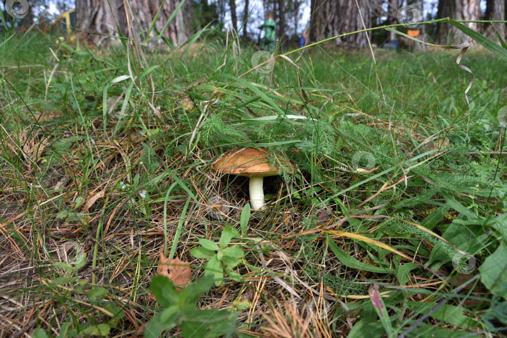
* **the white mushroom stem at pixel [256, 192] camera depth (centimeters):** 39
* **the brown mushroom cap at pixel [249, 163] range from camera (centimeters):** 36
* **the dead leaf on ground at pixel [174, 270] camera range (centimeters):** 31
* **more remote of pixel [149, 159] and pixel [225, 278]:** pixel [149, 159]
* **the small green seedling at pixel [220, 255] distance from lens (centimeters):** 28
